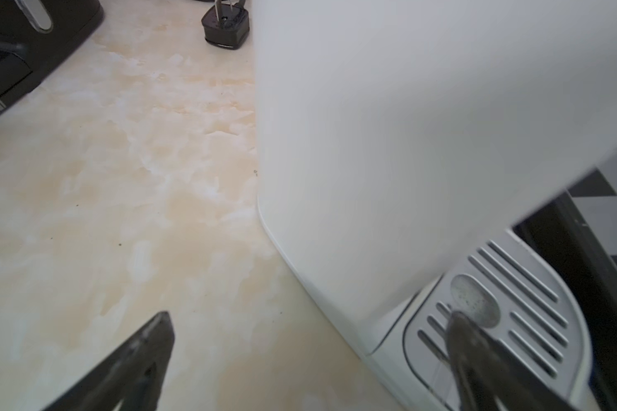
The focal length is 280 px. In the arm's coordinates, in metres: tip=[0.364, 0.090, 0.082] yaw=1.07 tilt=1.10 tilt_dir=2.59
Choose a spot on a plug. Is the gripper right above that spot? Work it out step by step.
Plug: at (225, 20)
Where the gripper would land: (297, 354)
Gap right in the image ≈ -0.082 m
Gap up in the image ≈ 0.261 m
Image right, in the arm's axes = (cos(yaw), sin(yaw)) = (cos(1.07), sin(1.07)) = (0.480, 0.877)
Image up, in the arm's axes = (-sin(yaw), cos(yaw)) = (-0.877, 0.480)
Move = gap right · image right + gap up · image up = -0.082 · (0.480, 0.877) + 0.261 · (-0.877, 0.480) = (-0.268, 0.053) m
New position = tip + move = (0.364, 0.090) + (-0.268, 0.053) = (0.096, 0.143) m
Length of the move = √((-0.268)² + 0.053²) = 0.273 m
Lined up (within 0.02 m)? 0.273 ≥ 0.02, so no
